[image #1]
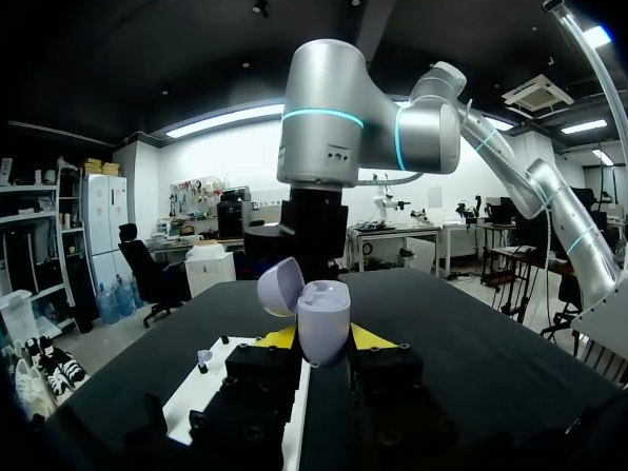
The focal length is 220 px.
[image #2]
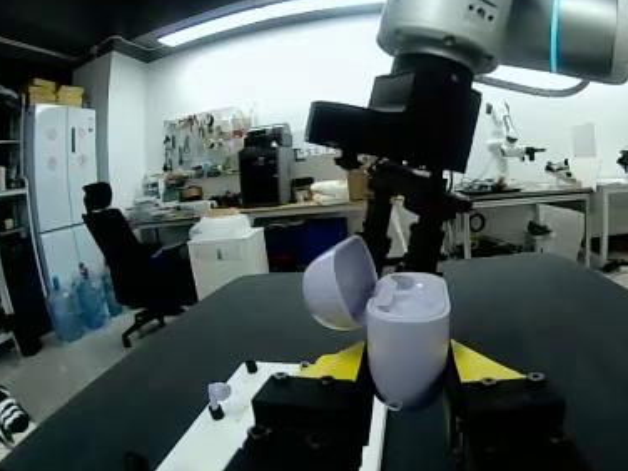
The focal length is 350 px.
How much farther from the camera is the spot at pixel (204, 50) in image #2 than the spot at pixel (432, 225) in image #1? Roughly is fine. 1.1m
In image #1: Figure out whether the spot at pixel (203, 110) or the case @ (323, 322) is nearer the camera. the case @ (323, 322)
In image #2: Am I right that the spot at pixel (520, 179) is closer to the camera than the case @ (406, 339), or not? no
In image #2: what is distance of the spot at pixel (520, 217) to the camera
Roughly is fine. 2.8m
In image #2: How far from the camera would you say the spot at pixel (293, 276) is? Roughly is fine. 0.7m
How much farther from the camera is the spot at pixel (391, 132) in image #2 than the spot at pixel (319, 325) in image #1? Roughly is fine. 0.1m
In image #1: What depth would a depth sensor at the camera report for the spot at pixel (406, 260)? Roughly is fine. 2.8m
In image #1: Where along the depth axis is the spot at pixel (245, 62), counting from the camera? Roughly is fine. 2.2m
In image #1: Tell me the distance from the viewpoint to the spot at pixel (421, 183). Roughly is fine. 3.0m
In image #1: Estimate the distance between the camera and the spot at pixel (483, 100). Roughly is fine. 2.4m
